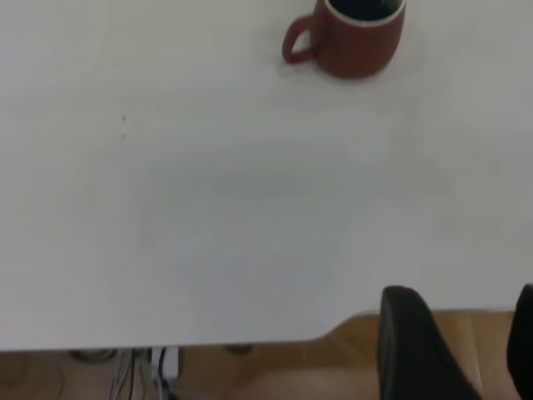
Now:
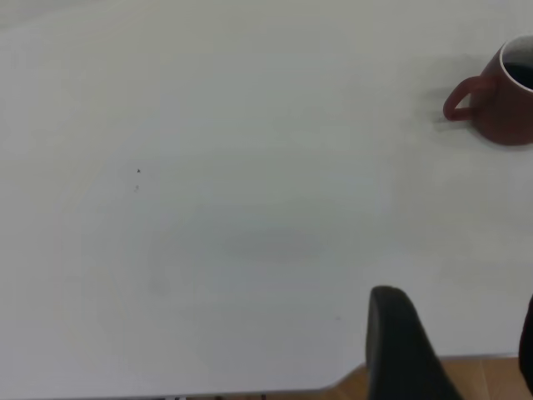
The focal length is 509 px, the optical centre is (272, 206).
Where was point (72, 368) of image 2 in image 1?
[61, 321]
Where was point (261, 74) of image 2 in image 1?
[252, 14]
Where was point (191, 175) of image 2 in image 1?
[178, 124]
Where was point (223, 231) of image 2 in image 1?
[213, 184]
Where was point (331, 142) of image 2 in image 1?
[325, 91]
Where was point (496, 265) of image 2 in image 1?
[490, 221]
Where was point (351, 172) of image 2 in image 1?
[346, 122]
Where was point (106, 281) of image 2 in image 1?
[93, 234]
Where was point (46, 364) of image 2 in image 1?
[34, 317]
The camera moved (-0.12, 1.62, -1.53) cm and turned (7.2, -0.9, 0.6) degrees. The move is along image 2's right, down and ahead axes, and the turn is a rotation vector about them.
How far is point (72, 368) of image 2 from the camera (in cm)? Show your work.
Same point in image 1: (61, 321)
Lens distortion: small
Corrected for the turn = (61, 321) rotated by (-7.2, 0.9, -0.6) degrees = (64, 392)
Parallax in y = 392 − 368 = 24 px
Pixels from centre = 392 − 206 = 186 px
Depth = (focal length × move down − pixels from centre × move ahead) / parallax = (509 × 1.62 − 186 × (-1.53)) / 24 = (824.58 − (-284.58)) / 24 = 1109.16 / 24 = 46.2 cm
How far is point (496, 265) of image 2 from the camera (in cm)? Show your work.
Same point in image 1: (490, 221)
Lens distortion: small
Corrected for the turn = (490, 221) rotated by (-7.2, 0.9, -0.6) degrees = (503, 284)
Parallax in y = 284 − 265 = 19 px
Pixels from centre = 284 − 206 = 78 px
Depth = (focal length × move down − pixels from centre × move ahead) / parallax = (509 × 1.62 − 78 × (-1.53)) / 19 = (824.58 − (-119.34)) / 19 = 943.92 / 19 = 49.7 cm
